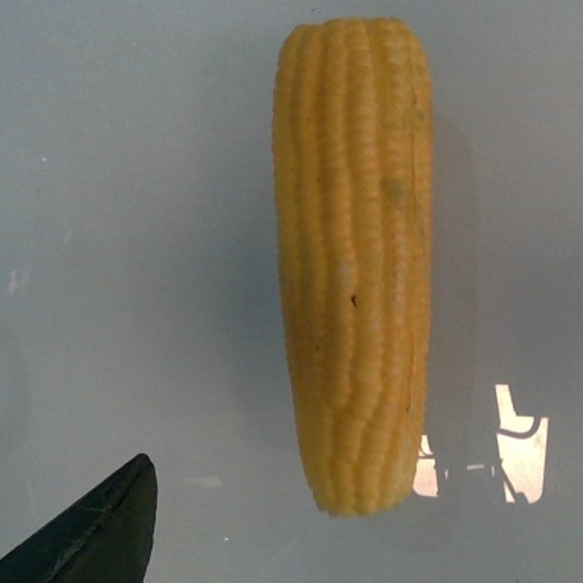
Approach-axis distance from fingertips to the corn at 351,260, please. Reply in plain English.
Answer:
The approach depth from the fingertips to the corn at 351,260 is about 86 mm.
